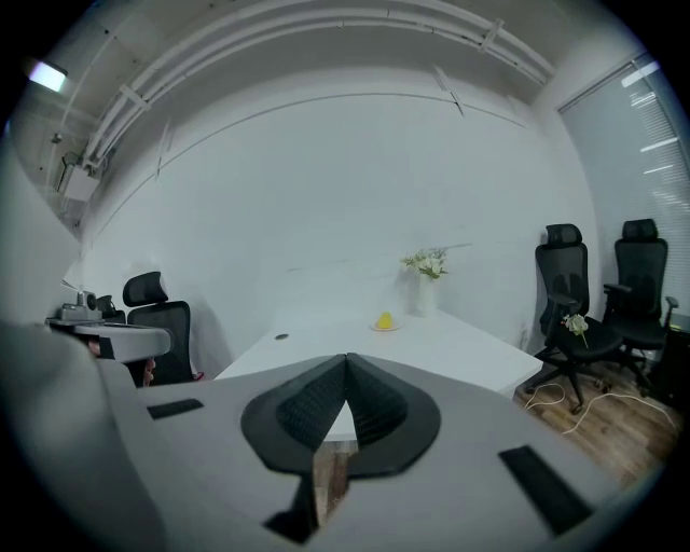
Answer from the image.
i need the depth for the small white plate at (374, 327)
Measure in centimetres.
73.1 centimetres.
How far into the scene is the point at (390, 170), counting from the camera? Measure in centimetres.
80.2 centimetres.
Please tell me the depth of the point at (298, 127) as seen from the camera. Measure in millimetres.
793 millimetres.
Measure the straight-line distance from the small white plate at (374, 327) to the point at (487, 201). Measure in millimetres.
1054 millimetres.
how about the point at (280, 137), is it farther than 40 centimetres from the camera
Yes.
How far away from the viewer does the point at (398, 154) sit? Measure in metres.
0.794 metres.
